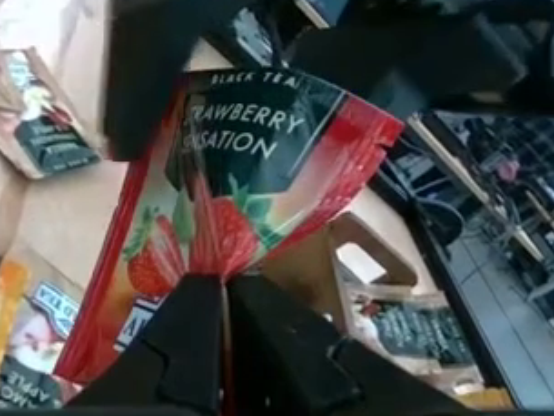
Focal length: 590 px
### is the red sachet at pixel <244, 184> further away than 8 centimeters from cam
yep

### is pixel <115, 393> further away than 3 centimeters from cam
yep

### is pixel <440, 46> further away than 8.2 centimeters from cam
yep

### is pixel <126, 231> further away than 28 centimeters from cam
nope

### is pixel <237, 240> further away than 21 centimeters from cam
nope

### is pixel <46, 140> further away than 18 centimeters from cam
yep

